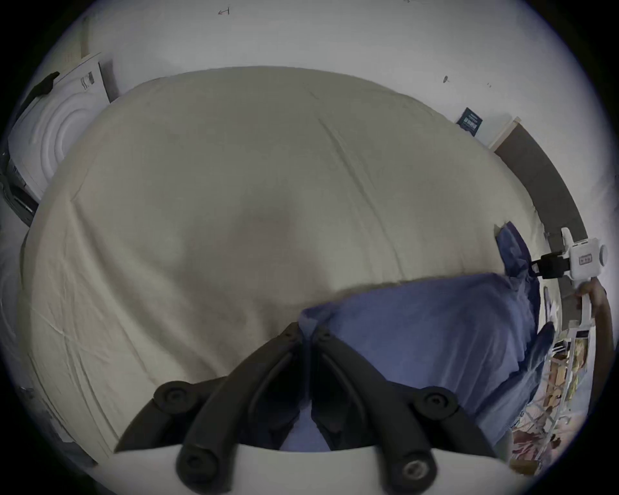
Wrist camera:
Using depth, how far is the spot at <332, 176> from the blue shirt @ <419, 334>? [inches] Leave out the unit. 8
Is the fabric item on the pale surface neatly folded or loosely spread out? Loosely spread out
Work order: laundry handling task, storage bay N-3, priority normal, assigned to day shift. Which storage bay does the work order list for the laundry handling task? The work order lists storage bay N-3.
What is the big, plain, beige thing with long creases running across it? A cloth-covered surface
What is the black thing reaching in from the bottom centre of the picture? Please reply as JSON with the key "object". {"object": "robotic gripper"}
